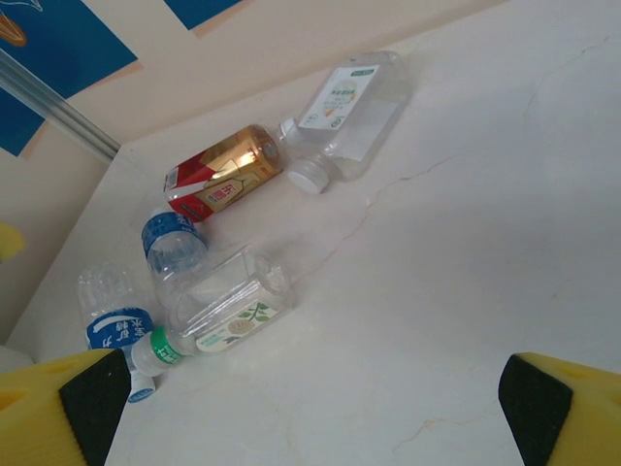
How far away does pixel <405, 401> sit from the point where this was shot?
Seen from the camera, pixel <405, 401> lies at a depth of 26 centimeters.
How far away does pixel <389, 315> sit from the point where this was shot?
Seen from the camera, pixel <389, 315> lies at a depth of 30 centimeters.
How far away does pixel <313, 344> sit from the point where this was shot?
Seen from the camera, pixel <313, 344> lies at a depth of 32 centimeters.
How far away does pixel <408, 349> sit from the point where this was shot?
Seen from the camera, pixel <408, 349> lies at a depth of 28 centimeters.
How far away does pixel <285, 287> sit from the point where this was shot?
Seen from the camera, pixel <285, 287> lies at a depth of 36 centimeters.
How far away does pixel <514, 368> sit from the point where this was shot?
Seen from the camera, pixel <514, 368> lies at a depth of 9 centimeters.
